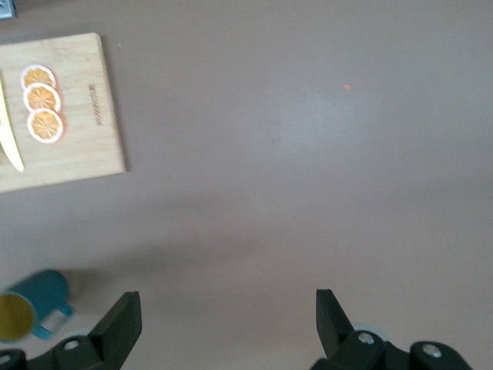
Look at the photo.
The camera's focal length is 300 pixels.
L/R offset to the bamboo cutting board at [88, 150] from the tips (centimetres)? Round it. left: 26
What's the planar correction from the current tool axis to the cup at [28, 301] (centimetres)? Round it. left: 32, down: 14
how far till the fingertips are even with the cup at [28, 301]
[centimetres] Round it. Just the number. 27
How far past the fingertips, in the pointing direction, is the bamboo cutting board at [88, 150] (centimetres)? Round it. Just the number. 36
